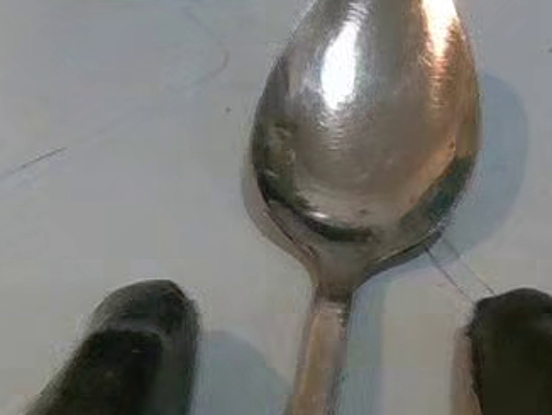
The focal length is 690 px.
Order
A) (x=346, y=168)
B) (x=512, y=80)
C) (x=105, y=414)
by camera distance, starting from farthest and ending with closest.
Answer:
(x=512, y=80) > (x=346, y=168) > (x=105, y=414)

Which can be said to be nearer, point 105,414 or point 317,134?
point 105,414

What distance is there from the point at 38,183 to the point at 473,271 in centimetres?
8.7

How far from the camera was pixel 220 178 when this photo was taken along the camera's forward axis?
13.9 centimetres

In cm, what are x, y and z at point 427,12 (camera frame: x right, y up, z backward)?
(2.7, 3.5, -12.9)

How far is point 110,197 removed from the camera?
13.8 cm

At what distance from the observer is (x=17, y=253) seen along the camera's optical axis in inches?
5.04

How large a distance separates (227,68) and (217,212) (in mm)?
48

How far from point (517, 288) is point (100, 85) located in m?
0.105

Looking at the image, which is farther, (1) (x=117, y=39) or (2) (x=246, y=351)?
(1) (x=117, y=39)

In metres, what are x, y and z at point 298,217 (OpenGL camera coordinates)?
(0.004, -0.002, -0.120)

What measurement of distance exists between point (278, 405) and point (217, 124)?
71 mm

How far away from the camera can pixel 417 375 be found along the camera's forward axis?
10.5cm

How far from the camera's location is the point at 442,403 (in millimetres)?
101

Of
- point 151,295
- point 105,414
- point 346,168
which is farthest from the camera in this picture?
point 346,168

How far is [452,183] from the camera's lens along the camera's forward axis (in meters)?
0.122

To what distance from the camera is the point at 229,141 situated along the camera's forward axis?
0.484ft

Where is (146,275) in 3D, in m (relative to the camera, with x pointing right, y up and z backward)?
(-0.023, -0.012, -0.122)

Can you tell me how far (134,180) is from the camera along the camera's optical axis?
0.141 m

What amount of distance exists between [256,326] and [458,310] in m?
0.034

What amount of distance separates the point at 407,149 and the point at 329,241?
21 millimetres

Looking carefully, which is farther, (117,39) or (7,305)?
(117,39)

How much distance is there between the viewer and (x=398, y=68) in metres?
0.126
